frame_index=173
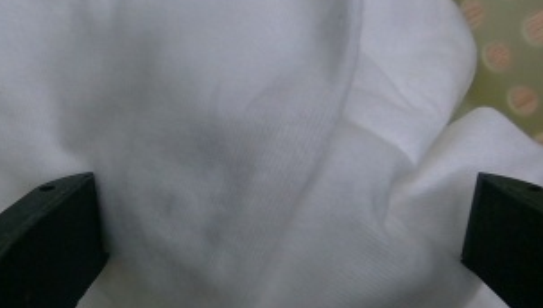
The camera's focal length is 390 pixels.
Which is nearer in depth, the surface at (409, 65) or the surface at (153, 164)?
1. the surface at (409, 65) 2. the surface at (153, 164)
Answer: 2.
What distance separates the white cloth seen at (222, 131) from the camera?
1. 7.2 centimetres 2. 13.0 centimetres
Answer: 1.
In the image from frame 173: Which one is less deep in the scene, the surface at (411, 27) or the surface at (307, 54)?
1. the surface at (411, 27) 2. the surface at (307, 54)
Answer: 2.
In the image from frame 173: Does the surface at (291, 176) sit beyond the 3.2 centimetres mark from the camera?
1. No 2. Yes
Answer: 2.
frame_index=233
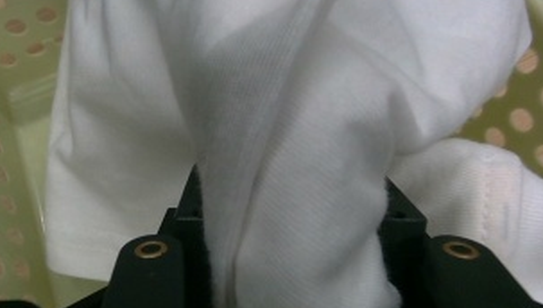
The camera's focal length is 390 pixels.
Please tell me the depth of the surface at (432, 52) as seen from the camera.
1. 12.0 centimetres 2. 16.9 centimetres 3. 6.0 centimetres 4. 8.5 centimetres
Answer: 4.
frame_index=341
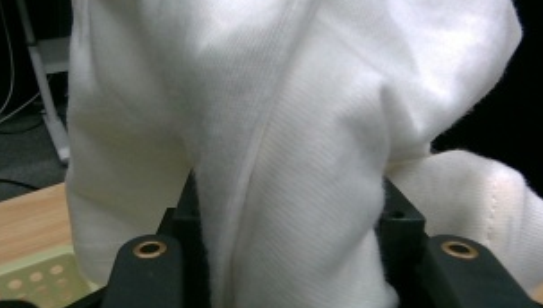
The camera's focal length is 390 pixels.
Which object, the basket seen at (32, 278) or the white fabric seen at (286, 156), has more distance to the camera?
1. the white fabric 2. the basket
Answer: 2.
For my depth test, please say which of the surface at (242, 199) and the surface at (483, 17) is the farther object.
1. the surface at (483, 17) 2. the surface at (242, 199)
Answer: 1.
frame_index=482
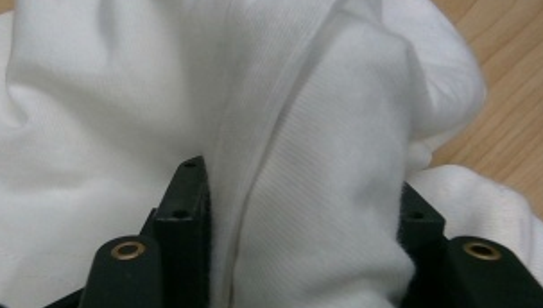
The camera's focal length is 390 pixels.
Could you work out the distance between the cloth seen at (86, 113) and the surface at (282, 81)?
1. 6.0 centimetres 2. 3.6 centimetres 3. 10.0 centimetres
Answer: 1.
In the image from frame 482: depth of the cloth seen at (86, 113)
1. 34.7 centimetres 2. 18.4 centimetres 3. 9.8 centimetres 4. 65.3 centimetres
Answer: 3.
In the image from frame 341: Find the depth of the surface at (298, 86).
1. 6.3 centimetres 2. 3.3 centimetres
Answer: 1.
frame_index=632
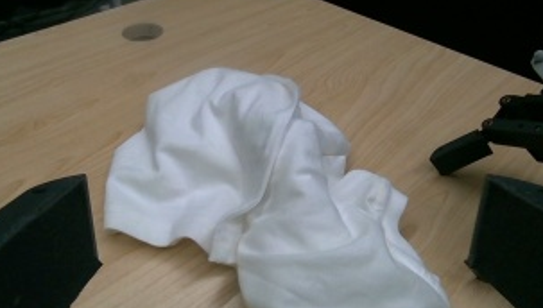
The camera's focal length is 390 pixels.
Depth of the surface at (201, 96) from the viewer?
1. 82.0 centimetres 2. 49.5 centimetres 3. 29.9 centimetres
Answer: 3.
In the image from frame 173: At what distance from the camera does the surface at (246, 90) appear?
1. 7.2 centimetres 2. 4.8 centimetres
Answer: 1.
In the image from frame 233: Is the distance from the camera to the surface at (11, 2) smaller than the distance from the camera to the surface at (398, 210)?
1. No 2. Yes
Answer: 1.
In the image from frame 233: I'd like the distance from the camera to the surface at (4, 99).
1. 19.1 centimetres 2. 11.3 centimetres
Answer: 1.
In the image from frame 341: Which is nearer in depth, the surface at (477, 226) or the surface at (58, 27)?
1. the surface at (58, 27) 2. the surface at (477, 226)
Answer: 2.
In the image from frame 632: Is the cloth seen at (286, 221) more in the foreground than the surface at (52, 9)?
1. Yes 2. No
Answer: 1.
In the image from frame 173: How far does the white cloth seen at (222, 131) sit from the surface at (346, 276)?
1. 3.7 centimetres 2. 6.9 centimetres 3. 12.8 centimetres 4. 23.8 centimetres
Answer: 1.
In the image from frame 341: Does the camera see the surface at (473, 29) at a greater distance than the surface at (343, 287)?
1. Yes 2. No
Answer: 1.
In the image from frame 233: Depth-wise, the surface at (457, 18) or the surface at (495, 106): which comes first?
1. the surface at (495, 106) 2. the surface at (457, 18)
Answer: 2.
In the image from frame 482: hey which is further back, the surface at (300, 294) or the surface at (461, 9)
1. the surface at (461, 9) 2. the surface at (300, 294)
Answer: 1.
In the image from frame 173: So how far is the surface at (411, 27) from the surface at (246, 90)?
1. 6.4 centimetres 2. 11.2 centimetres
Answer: 1.
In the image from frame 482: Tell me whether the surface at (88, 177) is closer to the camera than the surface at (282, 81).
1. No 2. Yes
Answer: 1.
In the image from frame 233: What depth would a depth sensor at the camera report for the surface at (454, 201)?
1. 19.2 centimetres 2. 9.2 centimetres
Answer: 2.
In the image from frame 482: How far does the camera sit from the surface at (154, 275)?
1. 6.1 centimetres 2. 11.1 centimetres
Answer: 1.
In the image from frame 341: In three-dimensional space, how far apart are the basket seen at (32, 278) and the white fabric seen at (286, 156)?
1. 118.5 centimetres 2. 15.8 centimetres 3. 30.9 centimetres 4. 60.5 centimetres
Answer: 3.
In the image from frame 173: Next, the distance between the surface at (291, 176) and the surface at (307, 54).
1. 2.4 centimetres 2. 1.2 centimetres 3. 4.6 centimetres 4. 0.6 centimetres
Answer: 1.
